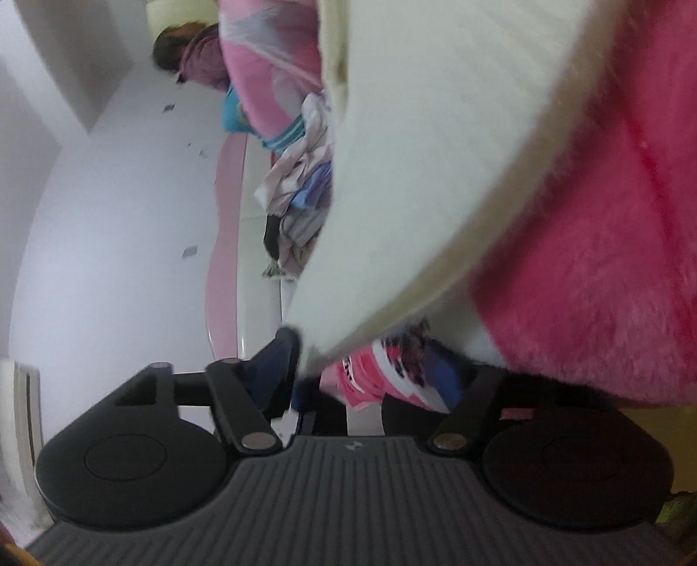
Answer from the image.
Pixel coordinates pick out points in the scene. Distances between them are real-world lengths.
1. Can you estimate how far the spot at [147, 31] is from the spot at [416, 476]?
3.24 m
2. Quick one: depth of the spot at [157, 335]?
1.30 m
3. I'd like the distance from the camera to the spot at [201, 34].
0.80 m
4. Tell me the distance from the viewpoint to the spot at [147, 31].
1.78 m
